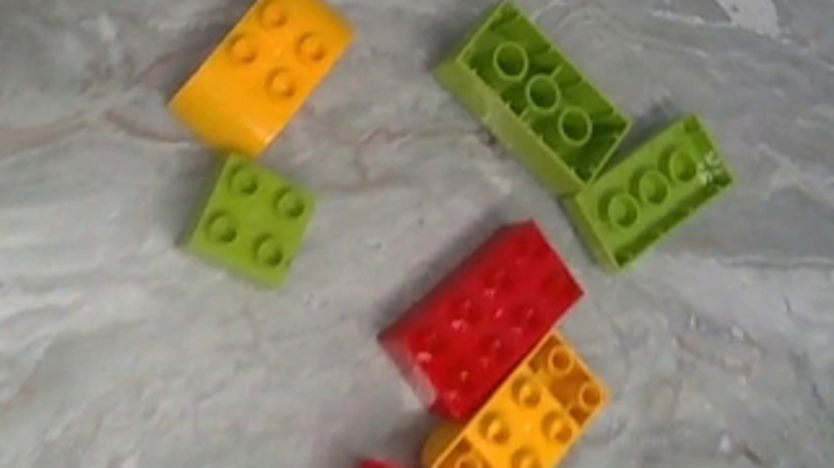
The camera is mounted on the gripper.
Moving the red flat brick near column 479, row 315 toward the orange flat brick near column 263, row 61: is that a move to the left or to the right in this view?
Left
I need the red flat brick near column 479, row 315 at the short green brick near column 653, row 188. Do I move it left or right in the picture?
Right
Seen in the photo, is the red flat brick near column 479, row 315 positioned left or right of the small green brick near column 253, row 219?
Right
Given that the orange studded brick near column 515, row 427 won't move, must the orange flat brick near column 263, row 61 go left or right to reach it?
Right
Pretend the robot grabs the small green brick near column 253, row 219 and brings it to the long green brick near column 533, row 94. Does the gripper carry it left or right in the frame?
Right
With the gripper fingers opening to 10 mm, is the red flat brick near column 479, row 315 narrow enough to fit between them?
No
Does the small green brick near column 253, row 219 measure over 64 mm across?
No
Take the long green brick near column 533, row 94 as the reference point: in the frame, is the red flat brick near column 479, row 315 up or down from it?
Down
